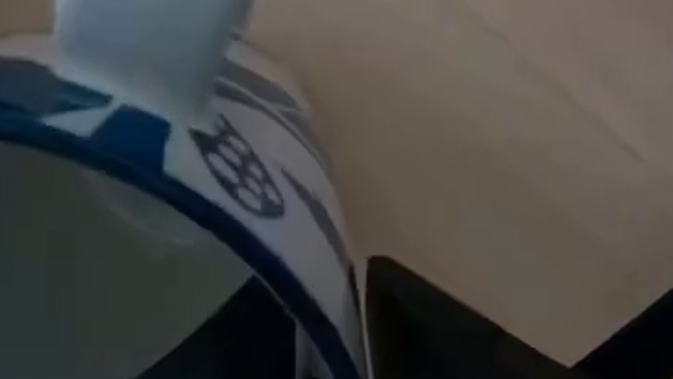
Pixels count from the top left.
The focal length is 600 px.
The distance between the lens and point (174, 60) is 7.4 cm.
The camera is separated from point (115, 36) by 7.1 cm.
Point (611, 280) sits 14.4 cm from the camera.
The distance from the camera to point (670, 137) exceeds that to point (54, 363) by 14.7 cm.
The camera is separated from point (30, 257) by 12.1 cm.
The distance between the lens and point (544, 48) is 28.2 cm.
